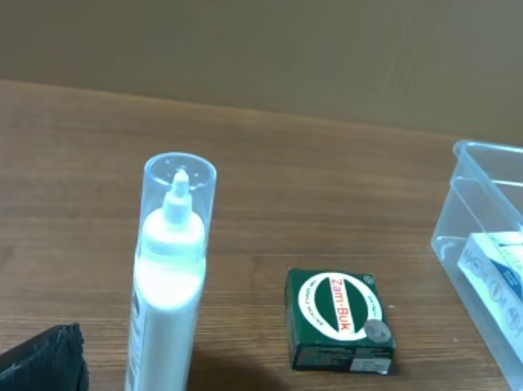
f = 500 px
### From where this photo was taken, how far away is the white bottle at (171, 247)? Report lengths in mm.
203

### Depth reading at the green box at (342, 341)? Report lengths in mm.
299

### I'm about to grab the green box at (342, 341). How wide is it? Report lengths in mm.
63

